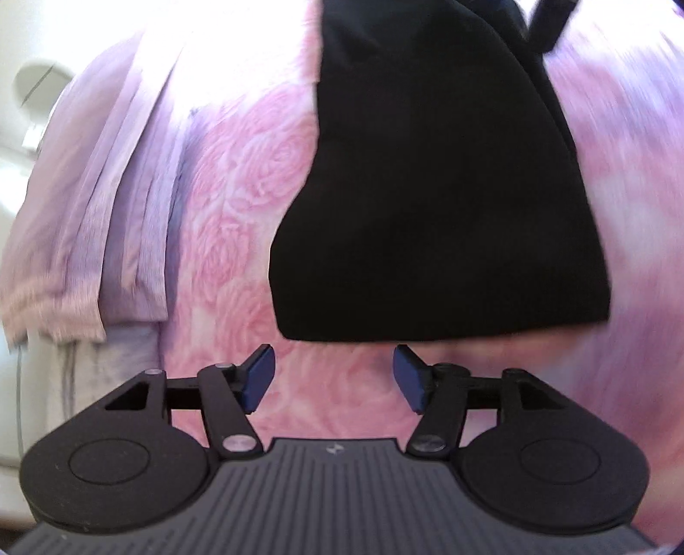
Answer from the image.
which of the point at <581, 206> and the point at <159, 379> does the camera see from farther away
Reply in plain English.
I'd go with the point at <581, 206>.

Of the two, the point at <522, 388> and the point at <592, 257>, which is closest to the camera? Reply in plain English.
The point at <522, 388> is in front.

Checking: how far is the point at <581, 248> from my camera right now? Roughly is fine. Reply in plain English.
It's roughly 0.15 m from the lens.

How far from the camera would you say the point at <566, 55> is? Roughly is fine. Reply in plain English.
Depth: 0.18 m.

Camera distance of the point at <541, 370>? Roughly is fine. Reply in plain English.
That's 0.16 m.

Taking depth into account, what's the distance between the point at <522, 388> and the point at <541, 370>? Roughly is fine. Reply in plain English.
They're about 0.09 m apart.

